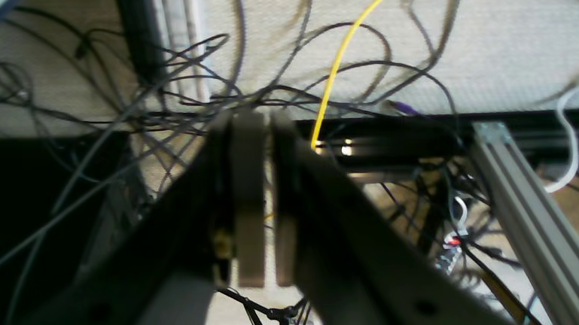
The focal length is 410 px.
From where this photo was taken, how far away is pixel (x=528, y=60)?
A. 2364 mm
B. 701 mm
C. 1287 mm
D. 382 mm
B
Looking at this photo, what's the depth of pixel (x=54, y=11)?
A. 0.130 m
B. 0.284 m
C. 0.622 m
C
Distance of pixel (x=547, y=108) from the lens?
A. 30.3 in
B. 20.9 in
A
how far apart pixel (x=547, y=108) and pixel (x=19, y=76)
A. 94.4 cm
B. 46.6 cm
A
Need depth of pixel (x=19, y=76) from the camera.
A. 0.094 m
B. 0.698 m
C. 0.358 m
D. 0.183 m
B
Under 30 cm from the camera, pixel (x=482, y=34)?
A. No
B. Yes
A
